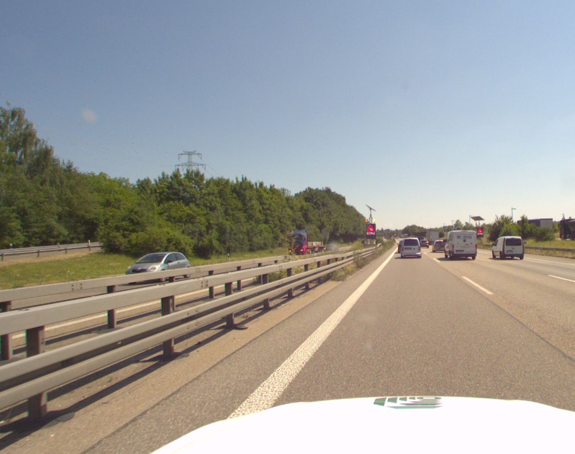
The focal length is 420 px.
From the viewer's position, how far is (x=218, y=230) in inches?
2527

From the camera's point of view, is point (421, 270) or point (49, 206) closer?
point (421, 270)

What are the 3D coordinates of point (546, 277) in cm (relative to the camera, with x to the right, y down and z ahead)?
(990, 194, 1405)

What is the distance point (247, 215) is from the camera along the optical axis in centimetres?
7730

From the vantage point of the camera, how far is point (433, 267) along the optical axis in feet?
71.7

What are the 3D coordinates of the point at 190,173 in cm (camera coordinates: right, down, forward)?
(-1357, -801, 6998)

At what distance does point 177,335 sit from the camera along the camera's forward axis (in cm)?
578

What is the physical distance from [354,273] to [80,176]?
60638mm

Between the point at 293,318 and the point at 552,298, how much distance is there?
6515 mm

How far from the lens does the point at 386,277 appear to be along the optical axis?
1686 cm

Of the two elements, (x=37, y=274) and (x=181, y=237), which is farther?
(x=181, y=237)

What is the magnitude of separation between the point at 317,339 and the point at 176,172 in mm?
64185

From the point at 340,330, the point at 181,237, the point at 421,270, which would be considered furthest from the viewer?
the point at 181,237

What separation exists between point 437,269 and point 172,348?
55.4ft

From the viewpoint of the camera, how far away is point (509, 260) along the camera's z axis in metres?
26.6

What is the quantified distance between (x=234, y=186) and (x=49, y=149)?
80.5 ft

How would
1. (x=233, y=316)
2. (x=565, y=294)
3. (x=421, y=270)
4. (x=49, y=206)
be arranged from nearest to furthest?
(x=233, y=316) < (x=565, y=294) < (x=421, y=270) < (x=49, y=206)

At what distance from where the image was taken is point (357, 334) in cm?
668

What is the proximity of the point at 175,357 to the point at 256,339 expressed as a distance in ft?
4.07

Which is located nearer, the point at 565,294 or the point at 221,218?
the point at 565,294

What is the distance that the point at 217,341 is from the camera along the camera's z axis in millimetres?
7150

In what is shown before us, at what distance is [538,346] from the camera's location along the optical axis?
5.12 m

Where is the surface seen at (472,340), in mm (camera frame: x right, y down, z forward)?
(2768, 1700, 5751)
